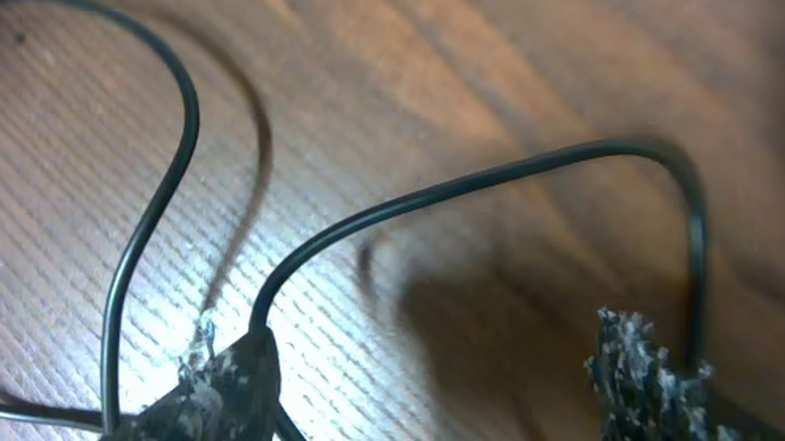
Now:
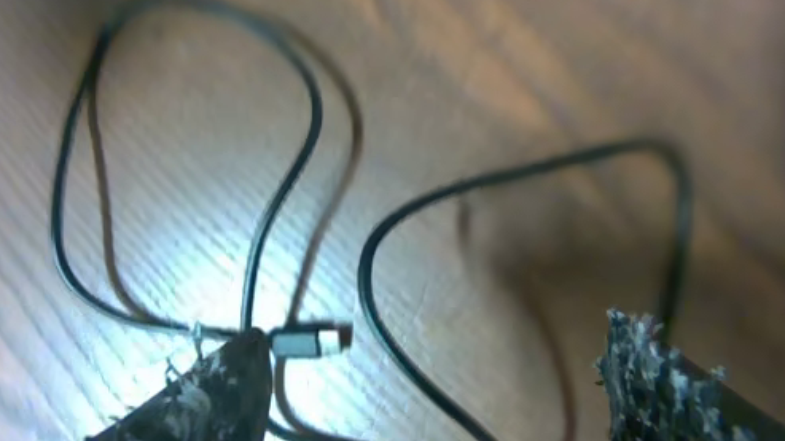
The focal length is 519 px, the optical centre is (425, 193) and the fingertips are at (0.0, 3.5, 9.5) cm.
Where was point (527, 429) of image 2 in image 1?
out of view
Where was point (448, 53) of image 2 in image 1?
[376, 52]
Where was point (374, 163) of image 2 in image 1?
[284, 191]
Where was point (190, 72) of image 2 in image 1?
[60, 87]
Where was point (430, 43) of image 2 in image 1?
[353, 41]
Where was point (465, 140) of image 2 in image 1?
[397, 158]
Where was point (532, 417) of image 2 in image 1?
out of view
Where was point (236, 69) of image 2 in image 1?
[114, 80]
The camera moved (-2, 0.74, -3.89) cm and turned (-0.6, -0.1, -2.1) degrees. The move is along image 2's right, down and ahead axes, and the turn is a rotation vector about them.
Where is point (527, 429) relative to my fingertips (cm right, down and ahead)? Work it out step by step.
In image 1: out of view, so can't triangulate
Depth ≈ 16.3 cm
Right of the camera = (x − centre x) × depth ÷ focal length = (527 − 425) × 16.3 ÷ 519 = 3.2 cm
Down from the camera = (y − centre y) × depth ÷ focal length = (429 − 193) × 16.3 ÷ 519 = 7.4 cm
From the fingertips = (right, down, depth) − fingertips = (3.2, 7.4, 16.3) − (0.0, 3.5, 9.5) = (3.2, 3.9, 6.8) cm
If I closed now, would that point be between the fingertips? no
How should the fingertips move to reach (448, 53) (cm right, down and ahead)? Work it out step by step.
In image 1: (376, 52)
Lens distortion: small
Corrected for the turn = (376, 52) rotated by (0.6, 0.1, 2.1) degrees = (382, 44)
Shift in x = 382 − 448 = -66 px
Pixels from centre = 382 − 425 = -43 px
Depth = (focal length × move right − pixels from centre × move ahead) ÷ shift = (519 × (-2) − (-43) × (-3.89)) ÷ (-66) = (-1038 − 167.27) ÷ (-66) = -1205.27 ÷ (-66) = 18.3 cm
Right of the camera = (x − centre x) × depth ÷ focal length = (448 − 425) × 18.3 ÷ 519 = 0.8 cm
Down from the camera = (y − centre y) × depth ÷ focal length = (53 − 193) × 18.3 ÷ 519 = -4.9 cm
From the fingertips = (right, down, depth) − fingertips = (0.8, -4.9, 18.3) − (0.0, 3.5, 9.5) = (0.8, -8.4, 8.8) cm
If I closed now, would that point be between the fingertips? no
